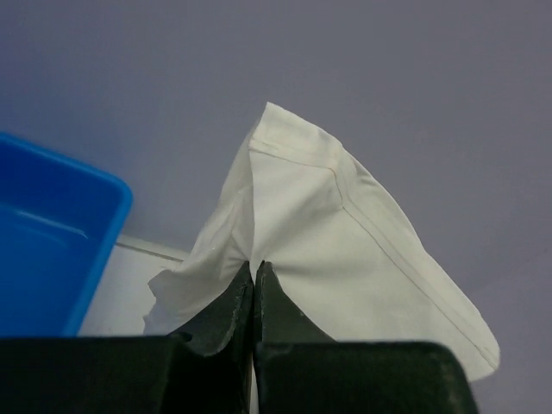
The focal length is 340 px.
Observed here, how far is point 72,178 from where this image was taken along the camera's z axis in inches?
19.94

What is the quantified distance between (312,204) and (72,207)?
0.524 m

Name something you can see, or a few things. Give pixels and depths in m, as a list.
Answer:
- white bra (329, 232): 0.172 m

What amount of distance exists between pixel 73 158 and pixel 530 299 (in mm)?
972

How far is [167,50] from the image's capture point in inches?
15.71

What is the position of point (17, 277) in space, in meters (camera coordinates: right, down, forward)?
(-0.383, 0.098, 0.483)

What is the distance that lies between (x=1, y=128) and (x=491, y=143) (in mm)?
728

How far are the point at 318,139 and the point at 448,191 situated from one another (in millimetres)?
523

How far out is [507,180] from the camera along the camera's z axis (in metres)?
0.595

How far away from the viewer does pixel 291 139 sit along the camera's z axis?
163mm

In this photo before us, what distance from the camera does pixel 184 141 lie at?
494mm

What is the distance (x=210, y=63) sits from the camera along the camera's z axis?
1.357 feet

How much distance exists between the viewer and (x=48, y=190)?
0.519 m

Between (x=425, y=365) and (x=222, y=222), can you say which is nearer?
(x=425, y=365)

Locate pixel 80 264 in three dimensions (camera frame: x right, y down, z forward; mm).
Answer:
(-322, 87, 533)

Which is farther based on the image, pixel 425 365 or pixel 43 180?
pixel 43 180

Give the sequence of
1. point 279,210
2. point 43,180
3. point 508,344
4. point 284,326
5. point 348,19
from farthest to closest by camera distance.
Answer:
point 508,344, point 43,180, point 348,19, point 279,210, point 284,326

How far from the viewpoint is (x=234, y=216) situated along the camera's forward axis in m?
0.149
